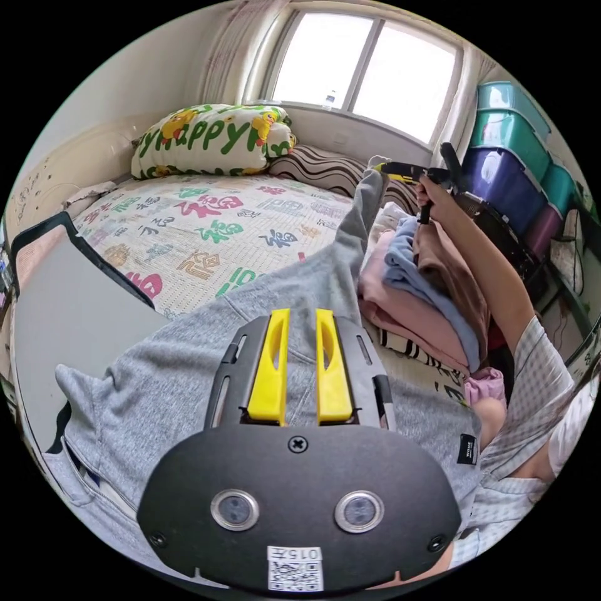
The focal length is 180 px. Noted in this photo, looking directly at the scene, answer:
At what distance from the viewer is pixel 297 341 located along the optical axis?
239 millimetres

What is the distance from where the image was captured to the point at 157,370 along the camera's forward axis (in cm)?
16.5

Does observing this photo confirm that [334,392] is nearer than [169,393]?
Yes

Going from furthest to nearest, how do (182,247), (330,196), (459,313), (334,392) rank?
(330,196)
(182,247)
(459,313)
(334,392)

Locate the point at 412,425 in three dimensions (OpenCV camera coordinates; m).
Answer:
(0.151, 0.167, 0.184)

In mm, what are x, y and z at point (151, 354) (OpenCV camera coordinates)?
(-195, 62, 170)

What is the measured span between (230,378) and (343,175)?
1158 mm

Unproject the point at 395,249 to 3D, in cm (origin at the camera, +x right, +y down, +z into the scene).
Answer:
(16.3, -9.9, 28.0)

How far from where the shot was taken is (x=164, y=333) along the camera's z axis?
196 millimetres

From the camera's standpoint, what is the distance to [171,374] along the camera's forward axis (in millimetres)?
170

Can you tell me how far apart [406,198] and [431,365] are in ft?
3.382

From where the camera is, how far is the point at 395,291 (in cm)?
29.8

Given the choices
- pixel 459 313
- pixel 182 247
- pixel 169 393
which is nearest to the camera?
pixel 169 393

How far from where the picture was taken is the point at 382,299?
29.0cm

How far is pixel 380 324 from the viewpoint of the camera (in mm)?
295

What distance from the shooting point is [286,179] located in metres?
0.902

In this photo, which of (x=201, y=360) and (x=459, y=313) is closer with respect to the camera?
(x=201, y=360)

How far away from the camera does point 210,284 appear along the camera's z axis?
0.292 metres

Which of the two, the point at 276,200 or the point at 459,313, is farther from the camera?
the point at 276,200

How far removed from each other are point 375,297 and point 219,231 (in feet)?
1.295

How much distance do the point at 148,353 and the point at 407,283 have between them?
425 millimetres

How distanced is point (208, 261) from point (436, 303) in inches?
17.98

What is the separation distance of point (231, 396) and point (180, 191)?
2.989 feet
